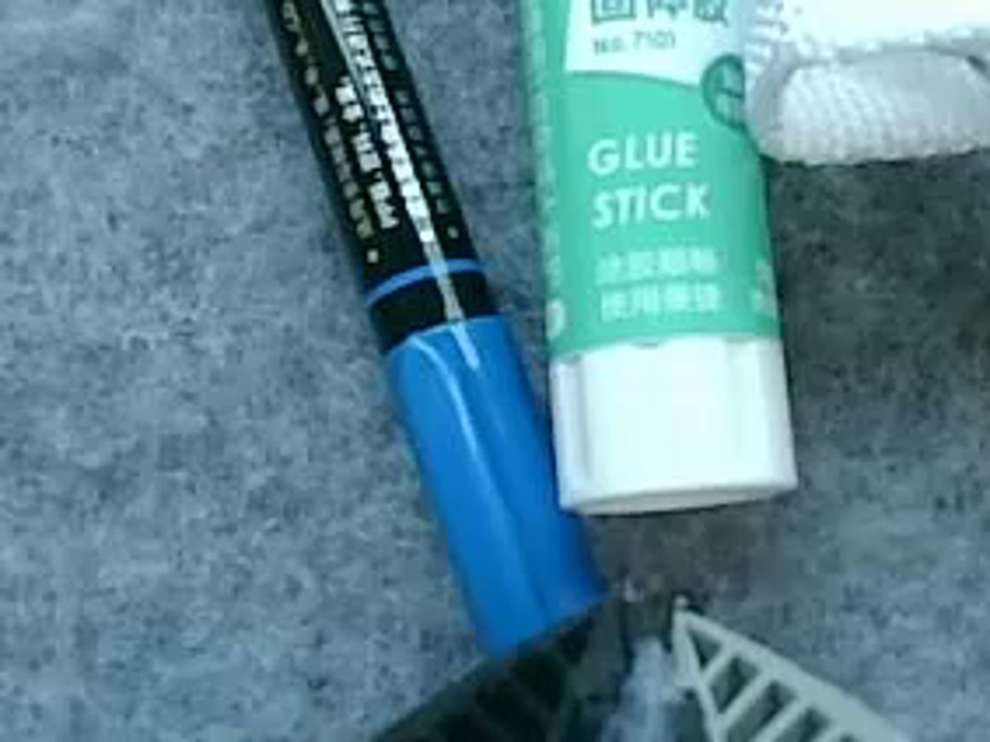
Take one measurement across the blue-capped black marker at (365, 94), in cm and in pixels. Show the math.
Actual span ≈ 1.1 cm
Edge pixels: (304, 116), (410, 79)
Apparent span = √((410 - 304)² + (116 - 79)²) = 112 px
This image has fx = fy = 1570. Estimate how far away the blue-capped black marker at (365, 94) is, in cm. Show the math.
Distance = focal length · actual span / apparent span = 1570 · 1.1 / 112 = 15.4 cm
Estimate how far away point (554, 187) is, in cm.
13.2
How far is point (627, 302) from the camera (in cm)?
12.9
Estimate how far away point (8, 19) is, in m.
0.160
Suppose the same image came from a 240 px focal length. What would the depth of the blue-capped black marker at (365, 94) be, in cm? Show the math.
Distance = focal length · actual span / apparent span = 240 · 1.1 / 112 = 2.4 cm
